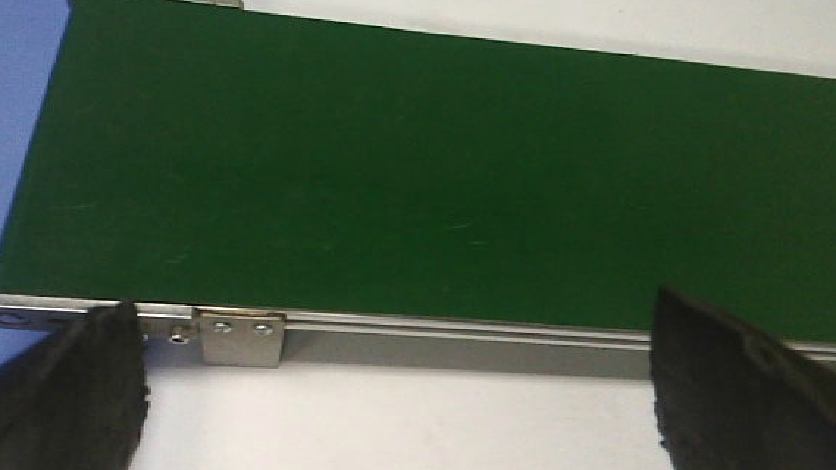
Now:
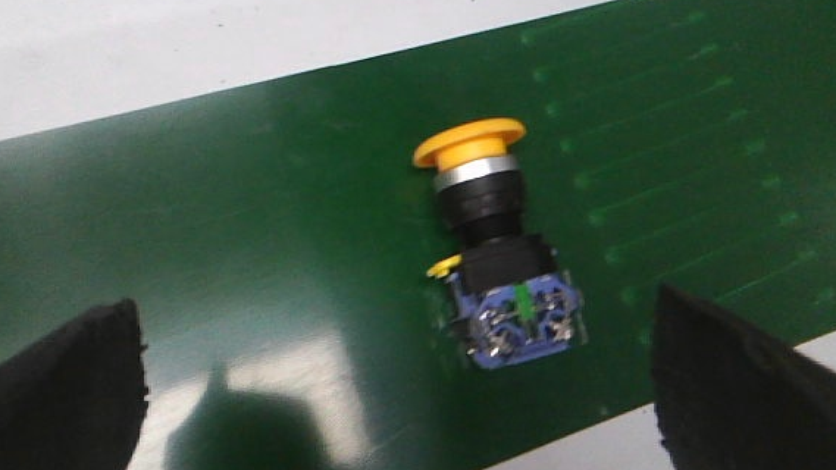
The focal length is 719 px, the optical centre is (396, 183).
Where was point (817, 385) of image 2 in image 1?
on the gripper
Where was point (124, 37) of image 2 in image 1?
[579, 36]
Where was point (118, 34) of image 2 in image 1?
[575, 33]
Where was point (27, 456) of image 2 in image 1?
on the gripper
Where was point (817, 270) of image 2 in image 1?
out of view
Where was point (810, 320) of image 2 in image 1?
out of view
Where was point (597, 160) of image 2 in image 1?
out of view
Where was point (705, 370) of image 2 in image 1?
on the gripper
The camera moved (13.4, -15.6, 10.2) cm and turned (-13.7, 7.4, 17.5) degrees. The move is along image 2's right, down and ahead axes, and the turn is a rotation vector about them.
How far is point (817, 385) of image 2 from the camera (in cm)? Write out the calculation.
Match in image 1: it moves with the camera, so can't triangulate
Estimated depth ≈ 7.7 cm
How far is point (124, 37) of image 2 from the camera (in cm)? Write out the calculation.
Match in image 1: (579, 36)
Lens distortion: small
Without the rotation = (579, 36) rotated by (13.7, -7.4, -17.5) degrees = (413, -188)
Disparity in x = 413 - 124 = 289 px
Pixels from centre = 413 - 396 = 17 px
Depth = (focal length * move right - pixels from centre * move ahead) / disparity = (719 * 13.4 - 17 * 10.2) / 289 = (9634.6 - 173.4) / 289 = 9461.2 / 289 = 32.7 cm
